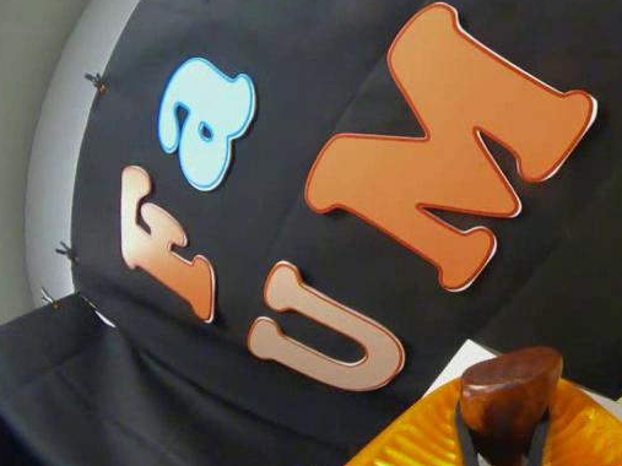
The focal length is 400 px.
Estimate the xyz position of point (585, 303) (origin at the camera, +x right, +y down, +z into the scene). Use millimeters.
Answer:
(401, 135, 485)

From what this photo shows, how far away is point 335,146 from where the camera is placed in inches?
22.14

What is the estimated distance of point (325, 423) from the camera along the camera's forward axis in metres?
0.846

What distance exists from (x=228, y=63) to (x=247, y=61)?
42 mm

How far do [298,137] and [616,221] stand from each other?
1.611ft

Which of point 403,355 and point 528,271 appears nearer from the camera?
point 528,271

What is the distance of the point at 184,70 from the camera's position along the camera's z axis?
0.665m

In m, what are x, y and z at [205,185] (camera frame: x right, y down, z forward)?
(-0.200, -0.088, 0.706)

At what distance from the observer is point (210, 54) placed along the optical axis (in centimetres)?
62.8

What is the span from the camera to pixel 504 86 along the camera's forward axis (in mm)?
432

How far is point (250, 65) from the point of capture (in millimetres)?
595

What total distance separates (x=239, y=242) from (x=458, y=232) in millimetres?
385

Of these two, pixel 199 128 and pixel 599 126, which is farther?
pixel 199 128

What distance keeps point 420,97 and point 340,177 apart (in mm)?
172

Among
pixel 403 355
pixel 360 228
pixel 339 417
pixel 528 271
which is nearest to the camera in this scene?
pixel 528 271

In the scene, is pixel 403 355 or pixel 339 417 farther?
pixel 339 417

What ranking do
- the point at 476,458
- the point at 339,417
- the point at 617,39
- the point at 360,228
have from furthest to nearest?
the point at 339,417, the point at 360,228, the point at 617,39, the point at 476,458

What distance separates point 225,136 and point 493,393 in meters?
0.645

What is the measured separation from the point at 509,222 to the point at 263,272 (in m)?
0.433

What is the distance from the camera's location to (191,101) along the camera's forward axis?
672 millimetres

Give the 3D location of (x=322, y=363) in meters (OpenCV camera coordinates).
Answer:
(0.001, 0.290, 0.762)

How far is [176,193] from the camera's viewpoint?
29.63 inches

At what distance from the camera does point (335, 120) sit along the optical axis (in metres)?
0.554
